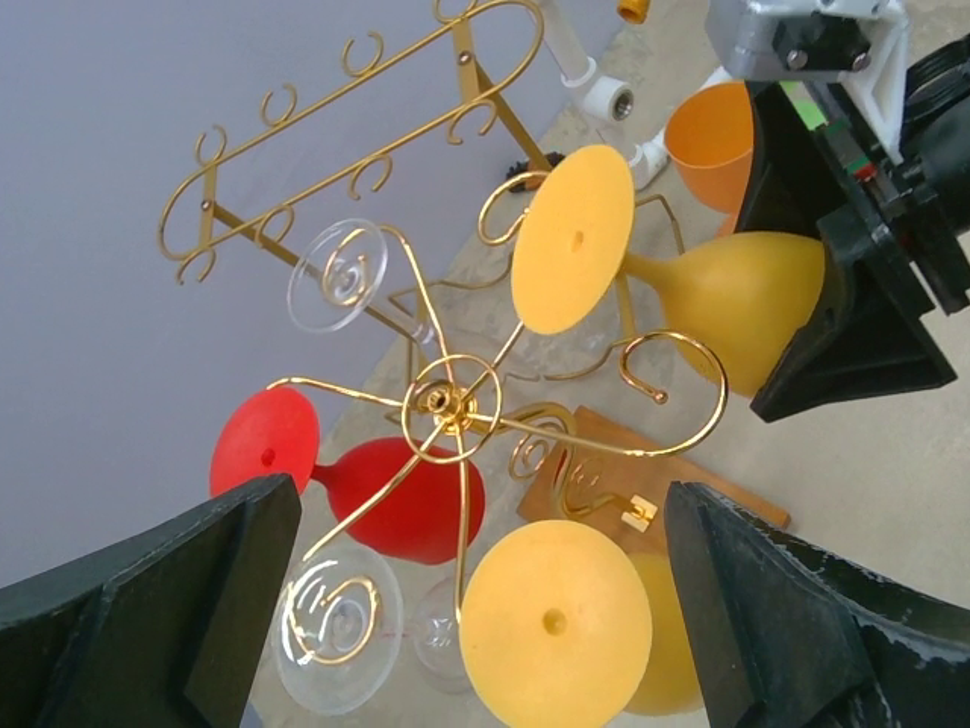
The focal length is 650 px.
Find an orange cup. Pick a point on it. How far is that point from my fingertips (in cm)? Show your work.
Where the fingertips would meet: at (476, 477), depth ≈ 14.8 cm
Orange cup: at (708, 137), depth ≈ 54.1 cm
Ahead = object depth - fingertip depth = 54.1 - 14.8 = 39.3 cm
Right of the fingertips ≈ 17.2 cm
Down from the fingertips ≈ -21.8 cm
Straight-line distance = √(ahead² + right² + down²) = √(39.3² + 17.2² + (-21.8)²) = 48.1 cm
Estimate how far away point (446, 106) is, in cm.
71.4
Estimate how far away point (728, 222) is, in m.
0.65
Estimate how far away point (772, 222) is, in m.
0.31
